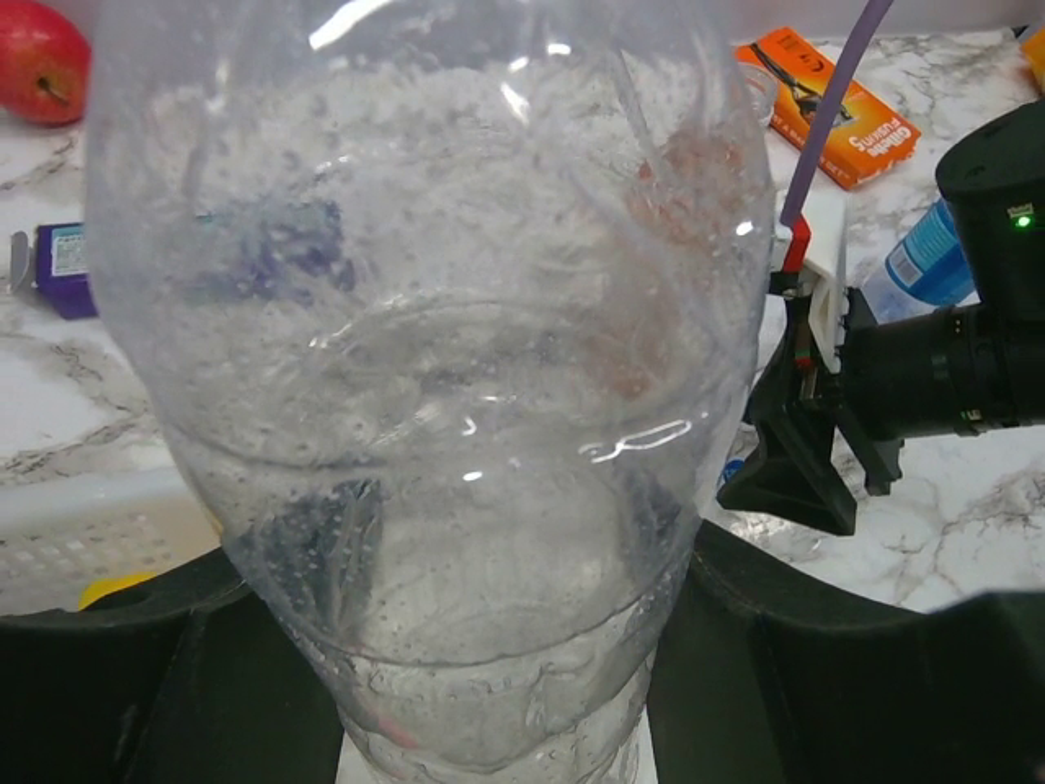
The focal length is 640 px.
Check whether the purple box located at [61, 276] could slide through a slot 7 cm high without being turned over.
Yes.
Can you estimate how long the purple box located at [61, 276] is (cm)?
5.9
